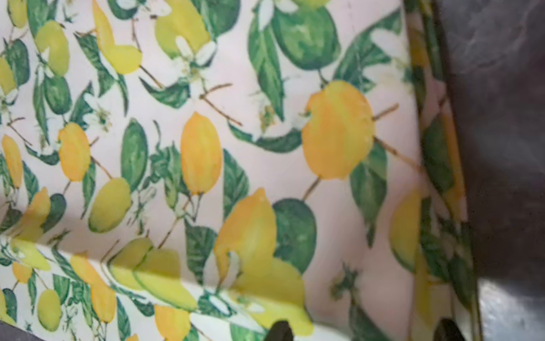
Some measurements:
### Compute the norm of the vector from the cloth at (146, 24) to pixel (382, 295).
A. 109 millimeters
B. 56 millimeters
A

### Based on this photo, what's the distance between pixel (460, 259) and pixel (257, 137)?
A. 30 millimeters
B. 64 millimeters
B

### What's the camera's distance to pixel (364, 59)?
A. 217 millimeters
B. 101 millimeters
C. 470 millimeters
D. 1016 millimeters
B

### How much distance separates the camera from the cloth at (146, 24)?
A. 310 millimeters
B. 150 millimeters
B

### How far back from the lens is pixel (97, 152)?
A. 188 millimeters
B. 91 millimeters
C. 44 millimeters
A

